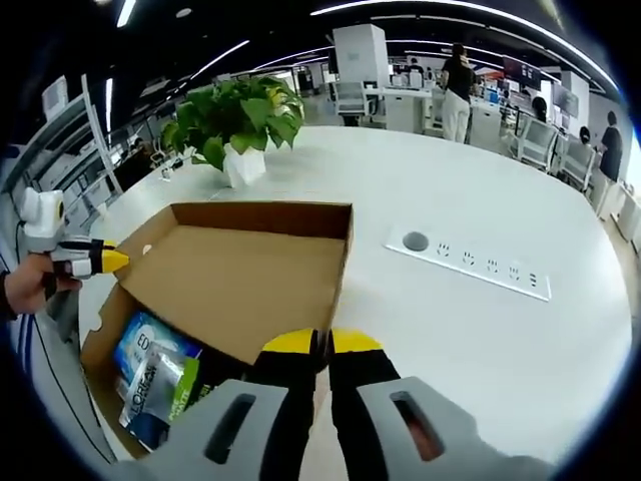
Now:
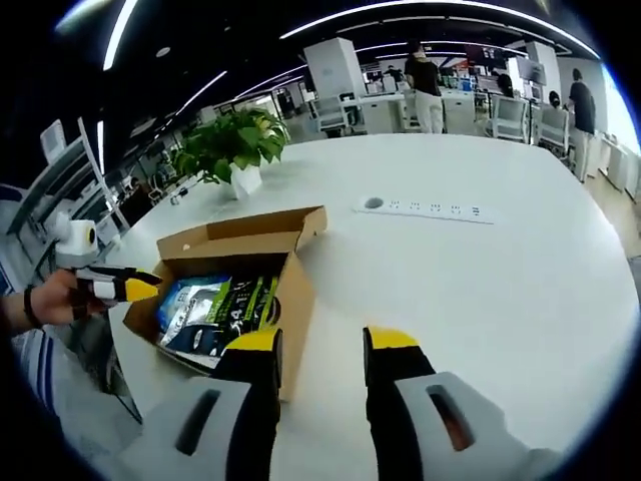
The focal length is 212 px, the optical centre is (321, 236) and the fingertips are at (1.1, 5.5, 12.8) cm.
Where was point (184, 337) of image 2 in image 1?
[145, 424]
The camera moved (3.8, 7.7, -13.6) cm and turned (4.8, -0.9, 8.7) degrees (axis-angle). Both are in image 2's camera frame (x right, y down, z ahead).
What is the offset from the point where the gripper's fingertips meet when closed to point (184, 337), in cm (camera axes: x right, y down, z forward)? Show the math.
Same point in image 1: (145, 424)
Lens distortion: too large to triangulate
Estimated depth ~ 19.9 cm
Right of the camera ~ -16.8 cm
Down from the camera ~ 12.4 cm
From the fingertips = (right, down, depth) - fingertips = (-16.8, 12.4, 19.9) - (1.1, 5.5, 12.8) = (-17.9, 6.9, 7.1) cm
Between the fingers? no
